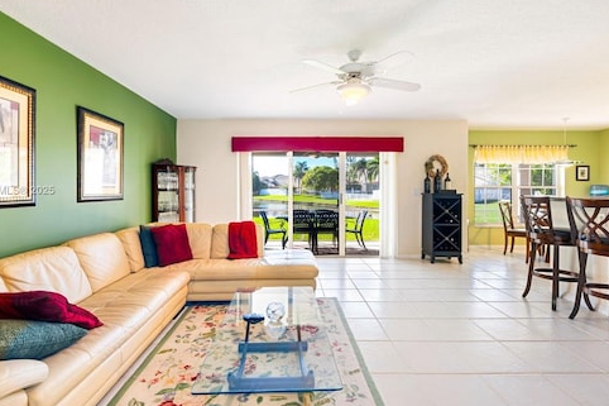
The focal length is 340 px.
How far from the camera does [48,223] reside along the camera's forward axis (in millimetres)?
2699

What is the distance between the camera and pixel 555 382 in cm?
222

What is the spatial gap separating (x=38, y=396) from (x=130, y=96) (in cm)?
357

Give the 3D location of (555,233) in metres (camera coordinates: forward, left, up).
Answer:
(3.51, -2.56, -0.30)

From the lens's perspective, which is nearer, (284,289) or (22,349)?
(22,349)

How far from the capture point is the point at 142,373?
88.8 inches

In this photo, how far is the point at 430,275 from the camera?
4862 mm

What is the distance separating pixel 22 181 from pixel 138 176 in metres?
1.95

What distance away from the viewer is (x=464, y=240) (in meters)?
6.06

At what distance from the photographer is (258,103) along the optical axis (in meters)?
4.63

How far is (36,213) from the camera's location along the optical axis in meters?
2.55

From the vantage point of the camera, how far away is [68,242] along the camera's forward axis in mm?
2733

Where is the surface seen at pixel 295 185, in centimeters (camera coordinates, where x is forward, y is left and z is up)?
(598, 18, 32)

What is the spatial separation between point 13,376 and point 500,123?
7.10 m

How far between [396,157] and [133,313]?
490cm

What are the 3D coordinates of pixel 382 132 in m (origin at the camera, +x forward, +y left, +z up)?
(5.90, -1.36, 1.25)

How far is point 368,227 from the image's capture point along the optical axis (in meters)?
6.48

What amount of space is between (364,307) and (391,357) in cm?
101

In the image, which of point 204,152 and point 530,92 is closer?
point 530,92

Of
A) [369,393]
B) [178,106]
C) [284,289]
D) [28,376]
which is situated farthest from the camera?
[178,106]

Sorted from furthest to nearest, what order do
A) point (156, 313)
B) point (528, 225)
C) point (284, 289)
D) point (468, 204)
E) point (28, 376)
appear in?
1. point (468, 204)
2. point (528, 225)
3. point (284, 289)
4. point (156, 313)
5. point (28, 376)

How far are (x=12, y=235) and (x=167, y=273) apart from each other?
1217 millimetres

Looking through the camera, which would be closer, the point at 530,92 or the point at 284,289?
the point at 284,289
